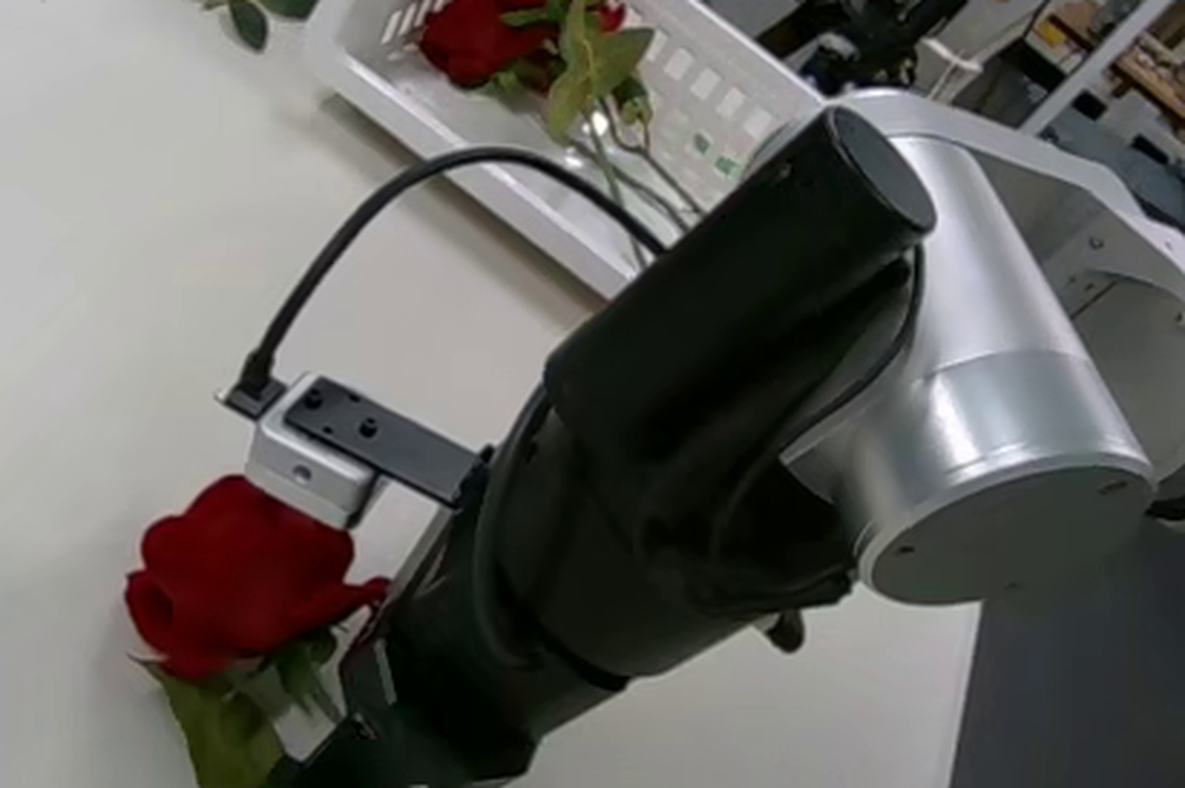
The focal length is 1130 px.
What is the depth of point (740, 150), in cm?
86.7
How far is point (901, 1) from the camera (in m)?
1.27
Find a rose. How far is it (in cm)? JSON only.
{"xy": [234, 573], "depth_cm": 39.3}
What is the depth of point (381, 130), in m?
0.72
